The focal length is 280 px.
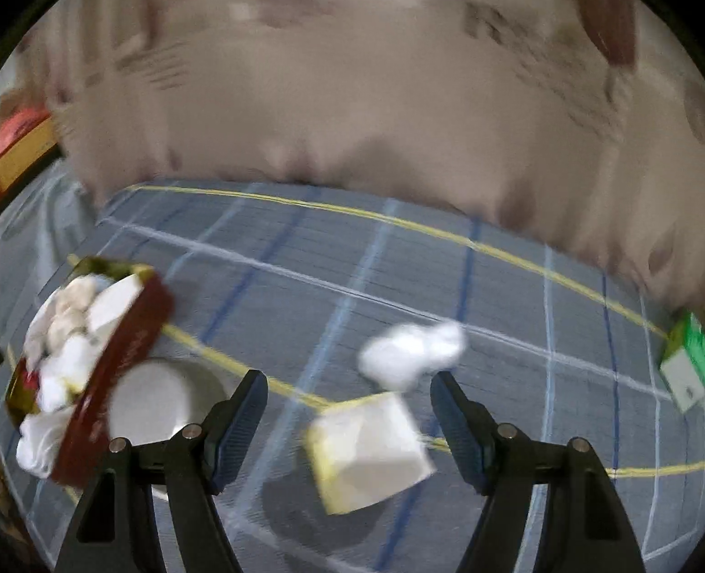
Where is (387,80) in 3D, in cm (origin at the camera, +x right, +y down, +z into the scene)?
(3.8, -22.0, 23.7)

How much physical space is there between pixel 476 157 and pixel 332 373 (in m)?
0.271

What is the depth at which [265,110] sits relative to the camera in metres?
0.301

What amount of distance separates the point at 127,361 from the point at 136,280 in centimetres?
9.1

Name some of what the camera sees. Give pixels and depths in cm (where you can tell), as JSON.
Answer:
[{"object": "white crumpled ball", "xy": [411, 354], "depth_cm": 18.7}, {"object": "green-and-white box", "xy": [687, 362]}, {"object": "folded white-and-yellow cloth", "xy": [368, 453], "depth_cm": 14.8}, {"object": "steel bowl", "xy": [161, 397], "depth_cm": 14.7}, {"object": "tray", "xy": [122, 357], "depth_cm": 17.3}]

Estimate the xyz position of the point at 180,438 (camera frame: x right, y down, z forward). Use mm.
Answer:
(-52, 45, 63)

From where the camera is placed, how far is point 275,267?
28.0 cm

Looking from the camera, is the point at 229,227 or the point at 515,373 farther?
the point at 229,227

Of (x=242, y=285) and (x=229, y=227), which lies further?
(x=229, y=227)

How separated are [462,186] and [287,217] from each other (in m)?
0.217

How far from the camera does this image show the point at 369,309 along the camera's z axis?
24.9 centimetres

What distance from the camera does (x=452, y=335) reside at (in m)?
0.196

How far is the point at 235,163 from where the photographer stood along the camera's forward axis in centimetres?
38.4

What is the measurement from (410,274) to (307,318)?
4.28 inches

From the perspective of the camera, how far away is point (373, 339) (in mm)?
228

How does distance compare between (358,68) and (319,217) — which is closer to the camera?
(358,68)

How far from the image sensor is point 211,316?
0.241 m

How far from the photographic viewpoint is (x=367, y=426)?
159 mm
